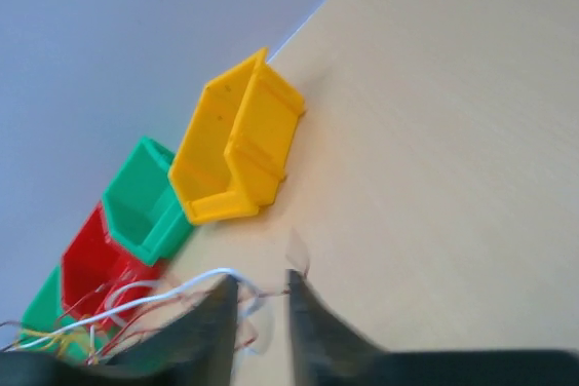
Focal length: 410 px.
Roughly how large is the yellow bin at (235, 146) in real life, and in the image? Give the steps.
Real size ≈ 18.2 cm
Edge pixels: (206, 222), (271, 69)
Size in pixels = √((271 - 206)² + (222 - 69)²) = 166 px
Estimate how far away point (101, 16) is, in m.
0.54
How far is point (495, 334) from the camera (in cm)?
22.7
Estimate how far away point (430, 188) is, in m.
0.30
